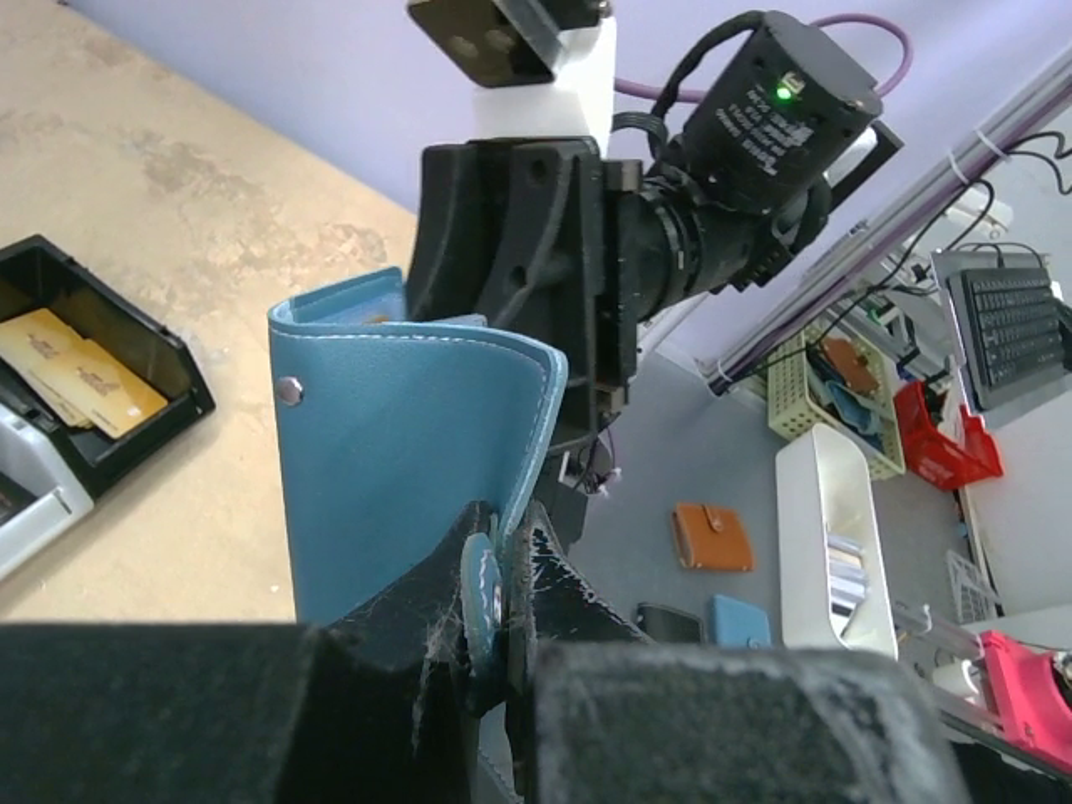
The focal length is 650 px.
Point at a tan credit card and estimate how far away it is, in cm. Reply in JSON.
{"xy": [94, 384], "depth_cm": 53.0}
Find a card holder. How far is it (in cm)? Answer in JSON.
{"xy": [407, 419], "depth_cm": 15.1}
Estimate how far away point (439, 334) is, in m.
0.147
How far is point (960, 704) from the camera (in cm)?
83.9
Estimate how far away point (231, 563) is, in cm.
52.1
